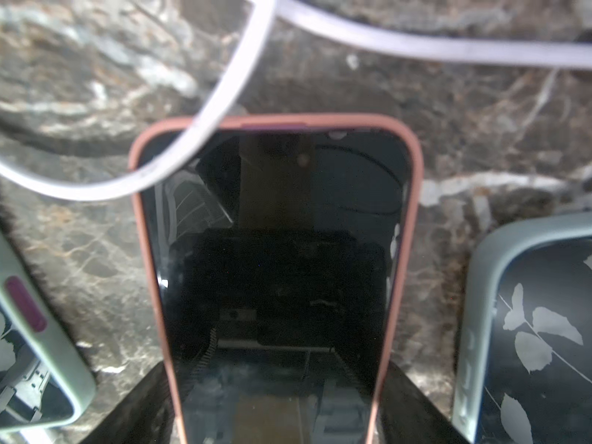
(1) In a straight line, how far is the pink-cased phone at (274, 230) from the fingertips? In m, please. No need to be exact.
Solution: approximately 0.05 m
